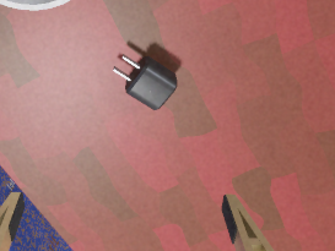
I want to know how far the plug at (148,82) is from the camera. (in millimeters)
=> 280 millimeters.
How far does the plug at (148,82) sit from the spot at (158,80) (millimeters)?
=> 8 millimeters.
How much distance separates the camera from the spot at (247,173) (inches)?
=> 15 inches.
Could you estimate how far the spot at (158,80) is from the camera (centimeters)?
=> 28 centimeters.
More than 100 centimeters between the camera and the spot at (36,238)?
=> Nope.
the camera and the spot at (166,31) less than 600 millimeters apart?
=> Yep.
